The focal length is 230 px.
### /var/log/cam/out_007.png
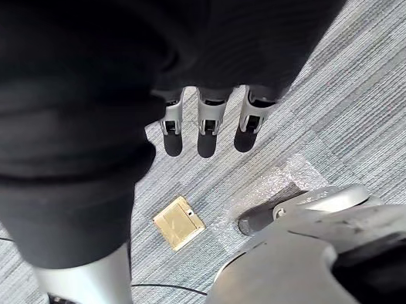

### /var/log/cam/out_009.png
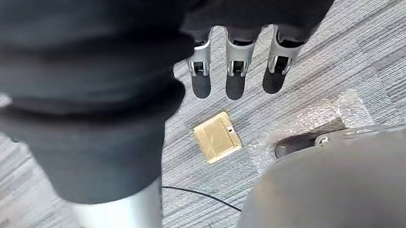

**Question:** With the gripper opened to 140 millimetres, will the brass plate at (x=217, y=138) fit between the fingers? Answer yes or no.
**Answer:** yes

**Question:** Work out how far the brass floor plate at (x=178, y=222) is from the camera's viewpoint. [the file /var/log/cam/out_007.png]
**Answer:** 620 millimetres

